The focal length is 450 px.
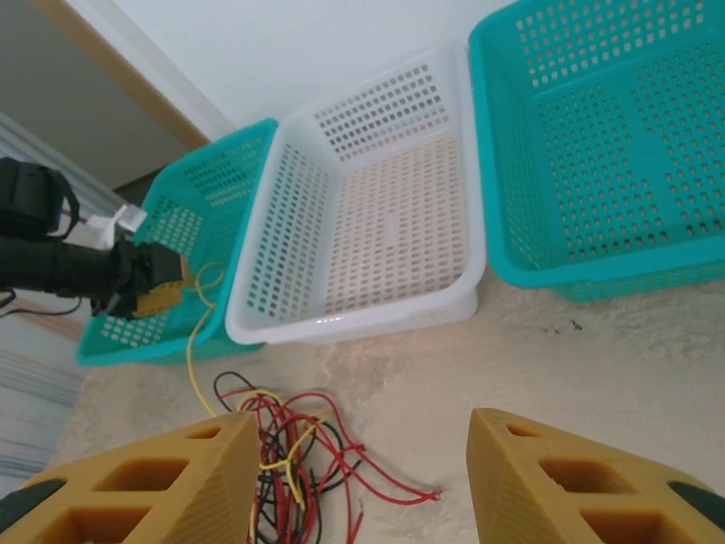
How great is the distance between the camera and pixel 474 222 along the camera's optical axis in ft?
1.16

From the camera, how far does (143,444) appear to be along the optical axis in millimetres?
76

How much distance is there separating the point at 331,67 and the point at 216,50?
17.5 cm

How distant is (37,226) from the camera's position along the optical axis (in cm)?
43.5

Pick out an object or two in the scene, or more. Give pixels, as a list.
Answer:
- cables [290,453]

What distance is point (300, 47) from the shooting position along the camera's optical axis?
0.65m

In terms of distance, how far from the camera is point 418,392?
16.45 inches

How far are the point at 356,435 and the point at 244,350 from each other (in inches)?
7.46

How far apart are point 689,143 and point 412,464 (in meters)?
0.38

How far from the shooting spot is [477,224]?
349mm

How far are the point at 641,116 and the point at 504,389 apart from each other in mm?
307

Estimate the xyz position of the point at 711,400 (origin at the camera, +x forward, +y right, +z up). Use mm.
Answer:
(303, 242, -90)

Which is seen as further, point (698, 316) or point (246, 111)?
point (246, 111)

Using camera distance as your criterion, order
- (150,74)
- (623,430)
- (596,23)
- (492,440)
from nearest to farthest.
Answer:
1. (492,440)
2. (623,430)
3. (596,23)
4. (150,74)

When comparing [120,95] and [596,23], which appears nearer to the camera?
[596,23]

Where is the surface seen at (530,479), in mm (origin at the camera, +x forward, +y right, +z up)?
(64, 25, -31)

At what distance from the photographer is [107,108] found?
2697 mm

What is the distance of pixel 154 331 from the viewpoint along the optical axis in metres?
0.65
